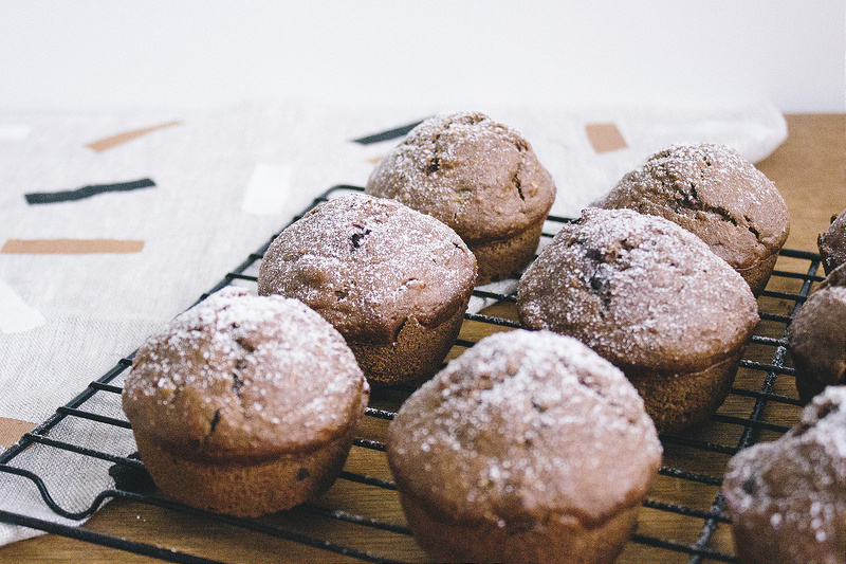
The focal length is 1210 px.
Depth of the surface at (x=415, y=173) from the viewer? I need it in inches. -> Close to 19.7 in.
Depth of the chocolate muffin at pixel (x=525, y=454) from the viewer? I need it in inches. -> Close to 12.8 in.
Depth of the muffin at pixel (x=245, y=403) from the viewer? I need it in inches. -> Close to 13.9 in.
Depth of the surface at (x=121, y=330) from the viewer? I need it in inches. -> Close to 19.5 in.
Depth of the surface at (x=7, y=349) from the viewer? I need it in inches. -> Close to 19.0 in.
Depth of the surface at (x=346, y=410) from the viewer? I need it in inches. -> Close to 14.4 in.
